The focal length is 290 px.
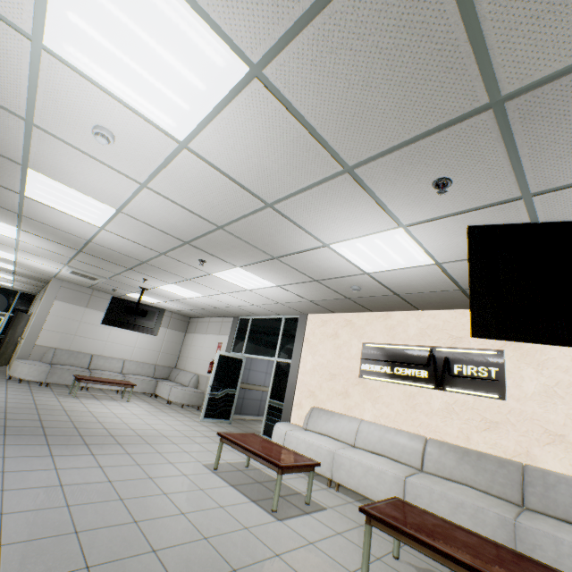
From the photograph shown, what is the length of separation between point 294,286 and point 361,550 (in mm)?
3842

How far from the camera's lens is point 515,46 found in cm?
138

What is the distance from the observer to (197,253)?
4.85 m

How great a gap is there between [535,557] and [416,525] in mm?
1519

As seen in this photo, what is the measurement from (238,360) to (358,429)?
460cm

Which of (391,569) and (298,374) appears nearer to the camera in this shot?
(391,569)

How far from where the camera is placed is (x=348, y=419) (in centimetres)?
568

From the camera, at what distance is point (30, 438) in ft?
14.4

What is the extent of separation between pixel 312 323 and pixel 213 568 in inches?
214

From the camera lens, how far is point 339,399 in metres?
6.17

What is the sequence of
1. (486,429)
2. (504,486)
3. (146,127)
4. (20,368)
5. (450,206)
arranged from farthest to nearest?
(20,368), (486,429), (504,486), (450,206), (146,127)

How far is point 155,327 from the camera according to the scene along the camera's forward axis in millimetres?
8555

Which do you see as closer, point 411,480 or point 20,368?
point 411,480

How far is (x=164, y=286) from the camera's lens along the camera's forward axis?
304 inches

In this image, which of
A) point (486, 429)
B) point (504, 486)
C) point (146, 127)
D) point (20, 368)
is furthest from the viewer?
point (20, 368)

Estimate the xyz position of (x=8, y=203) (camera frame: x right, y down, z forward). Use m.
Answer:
(-4.20, -1.25, 4.33)

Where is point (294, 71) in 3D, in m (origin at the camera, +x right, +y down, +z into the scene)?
(0.05, -1.26, 1.69)

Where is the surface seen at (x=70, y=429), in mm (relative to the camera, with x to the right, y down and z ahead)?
(-3894, 2588, 5160)

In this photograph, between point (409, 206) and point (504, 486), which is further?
point (504, 486)

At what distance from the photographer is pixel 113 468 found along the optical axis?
389 cm

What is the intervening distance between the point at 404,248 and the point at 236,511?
12.1 ft

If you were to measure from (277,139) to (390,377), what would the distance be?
486 centimetres

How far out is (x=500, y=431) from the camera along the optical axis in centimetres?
417
